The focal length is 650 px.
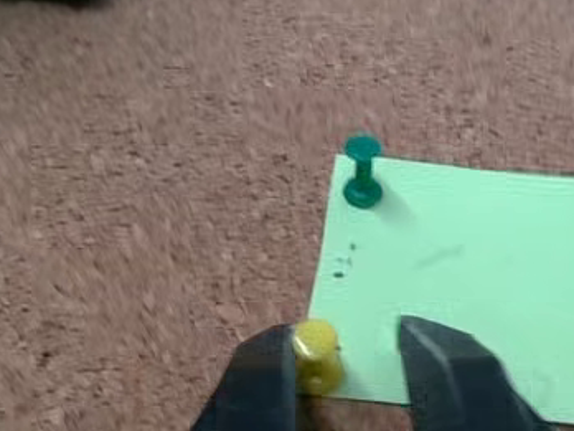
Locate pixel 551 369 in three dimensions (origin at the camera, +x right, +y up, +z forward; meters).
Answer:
(0.044, -0.026, 0.106)

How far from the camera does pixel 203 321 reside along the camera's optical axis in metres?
0.110

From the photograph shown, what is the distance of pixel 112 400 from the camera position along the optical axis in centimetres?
10.1

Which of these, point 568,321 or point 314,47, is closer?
point 568,321

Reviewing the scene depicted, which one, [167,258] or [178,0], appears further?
[178,0]

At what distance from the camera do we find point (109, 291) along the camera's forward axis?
0.372ft

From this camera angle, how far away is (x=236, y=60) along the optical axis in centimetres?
15.3

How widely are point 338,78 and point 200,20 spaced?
38mm

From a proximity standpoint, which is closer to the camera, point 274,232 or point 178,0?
point 274,232

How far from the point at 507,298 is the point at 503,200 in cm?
2.3

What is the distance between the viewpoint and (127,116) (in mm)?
141

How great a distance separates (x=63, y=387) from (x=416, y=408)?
56 millimetres

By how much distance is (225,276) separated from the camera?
116 mm

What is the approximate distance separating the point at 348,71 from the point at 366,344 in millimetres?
69

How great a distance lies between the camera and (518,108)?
0.479 ft

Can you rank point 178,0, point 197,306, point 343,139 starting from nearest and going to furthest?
point 197,306 < point 343,139 < point 178,0

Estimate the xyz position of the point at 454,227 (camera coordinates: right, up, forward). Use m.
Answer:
(0.032, -0.002, 0.124)

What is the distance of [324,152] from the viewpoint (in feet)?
0.446

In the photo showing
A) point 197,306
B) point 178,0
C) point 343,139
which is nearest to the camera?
point 197,306

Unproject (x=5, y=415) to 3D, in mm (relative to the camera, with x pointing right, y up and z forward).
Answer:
(-44, -31, 99)

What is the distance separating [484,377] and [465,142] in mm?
71

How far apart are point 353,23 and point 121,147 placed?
6.6 cm

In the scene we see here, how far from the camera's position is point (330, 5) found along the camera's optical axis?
16.7cm
